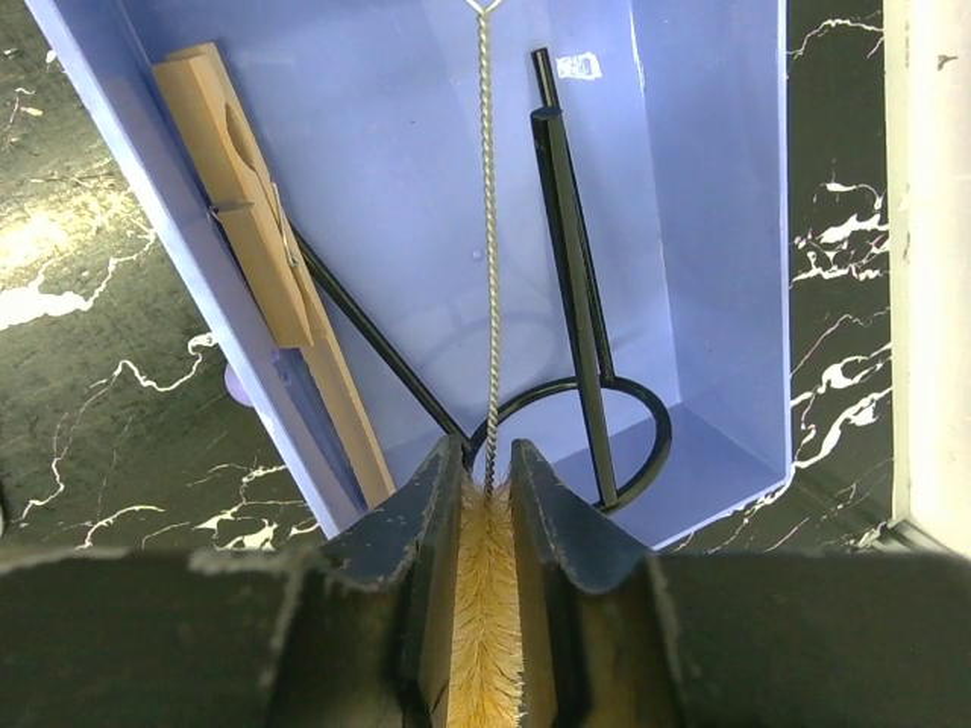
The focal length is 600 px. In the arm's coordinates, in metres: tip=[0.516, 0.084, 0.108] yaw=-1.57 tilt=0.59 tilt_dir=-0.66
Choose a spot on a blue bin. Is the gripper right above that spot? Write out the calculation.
Blue bin: pixel (358, 91)
Spot straight below the gripper: (396, 332)
Gap right in the image ~ -0.006 m
Gap up in the image ~ 0.083 m
Image right, in the arm's axes = (cos(yaw), sin(yaw)) = (cos(-1.57), sin(-1.57)) = (0.001, -1.000)
Image up, in the arm's axes = (-sin(yaw), cos(yaw)) = (1.000, 0.001)
Move = gap right * image right + gap up * image up = -0.006 * (0.001, -1.000) + 0.083 * (1.000, 0.001) = (0.083, 0.006) m
Goal = tip + move = (0.516, 0.084) + (0.083, 0.006) = (0.599, 0.090) m
Length of the move = sqrt(0.083**2 + 0.006**2) = 0.083 m
Lined up (within 0.02 m)? 0.083 >= 0.02, so no
